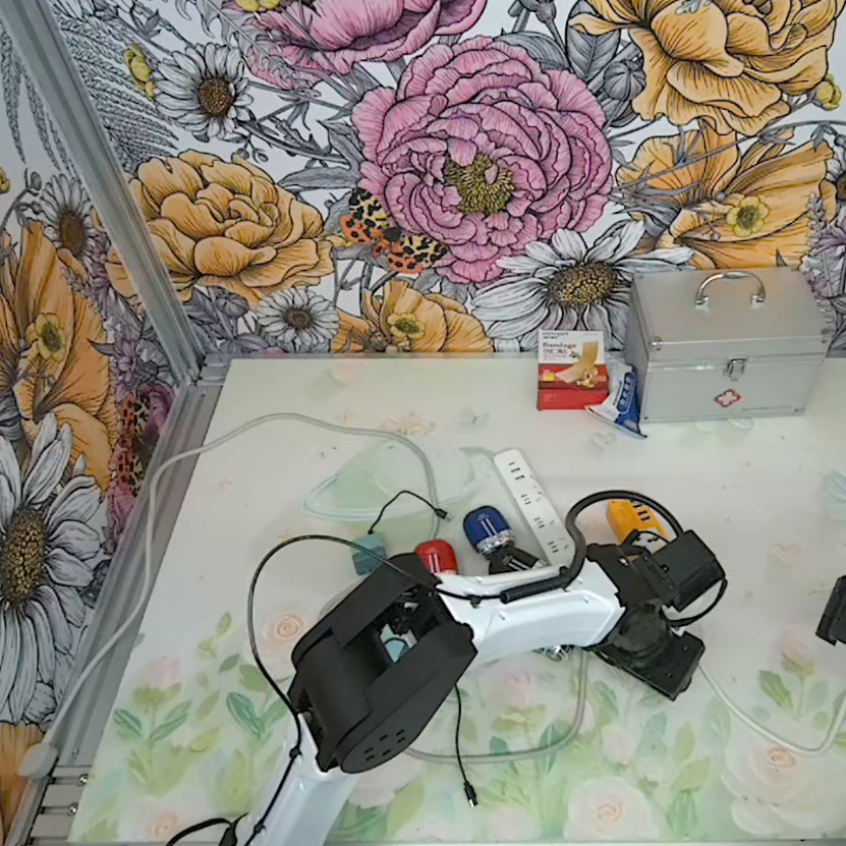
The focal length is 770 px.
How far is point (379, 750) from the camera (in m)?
0.523
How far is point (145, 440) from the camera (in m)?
1.150
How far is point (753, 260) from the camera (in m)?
1.134
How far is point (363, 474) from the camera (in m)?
1.095
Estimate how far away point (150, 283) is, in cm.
112.4
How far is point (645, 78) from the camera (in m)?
0.933
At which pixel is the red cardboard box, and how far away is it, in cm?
(573, 372), 117.1 cm
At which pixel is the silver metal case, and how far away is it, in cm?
(710, 343), 106.2 cm
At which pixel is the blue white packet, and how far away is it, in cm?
(621, 405), 112.1 cm
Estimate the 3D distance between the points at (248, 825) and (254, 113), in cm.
79.7
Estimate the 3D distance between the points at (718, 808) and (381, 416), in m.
0.686
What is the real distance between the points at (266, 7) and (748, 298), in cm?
70.8
